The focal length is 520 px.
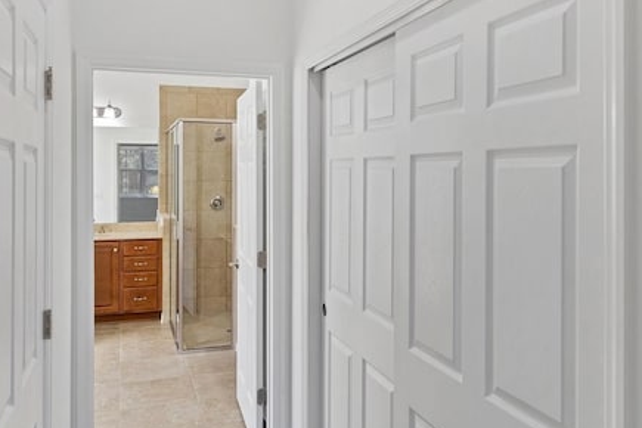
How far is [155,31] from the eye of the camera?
240 centimetres

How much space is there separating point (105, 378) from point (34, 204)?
9.30 ft

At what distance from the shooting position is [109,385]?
12.5 ft

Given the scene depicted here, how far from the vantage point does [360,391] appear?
203 centimetres

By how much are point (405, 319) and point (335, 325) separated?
2.30ft

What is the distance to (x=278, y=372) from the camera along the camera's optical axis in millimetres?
2659

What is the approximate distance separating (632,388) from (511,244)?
394 mm

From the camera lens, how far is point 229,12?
2.51 m

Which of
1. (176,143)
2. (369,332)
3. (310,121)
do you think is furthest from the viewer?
(176,143)

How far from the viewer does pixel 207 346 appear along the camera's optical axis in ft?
15.5

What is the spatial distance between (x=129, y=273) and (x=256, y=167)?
330 centimetres

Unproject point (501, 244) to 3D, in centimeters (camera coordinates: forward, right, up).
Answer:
(121, 41, -7)

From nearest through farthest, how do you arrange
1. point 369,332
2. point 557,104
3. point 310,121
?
1. point 557,104
2. point 369,332
3. point 310,121

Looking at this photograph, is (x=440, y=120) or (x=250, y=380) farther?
(x=250, y=380)

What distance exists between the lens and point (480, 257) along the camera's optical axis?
127 centimetres

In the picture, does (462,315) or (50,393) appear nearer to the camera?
(462,315)

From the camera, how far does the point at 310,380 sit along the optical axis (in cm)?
245

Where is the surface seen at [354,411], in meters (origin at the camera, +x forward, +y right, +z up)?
(2.09, 0.13, -0.77)

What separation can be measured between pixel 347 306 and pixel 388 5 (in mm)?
1157

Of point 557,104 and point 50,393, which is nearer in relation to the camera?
point 557,104

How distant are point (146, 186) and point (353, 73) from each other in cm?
439

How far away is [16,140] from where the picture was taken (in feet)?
4.20

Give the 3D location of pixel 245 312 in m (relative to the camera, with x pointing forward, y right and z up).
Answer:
(3.20, -0.46, -0.59)
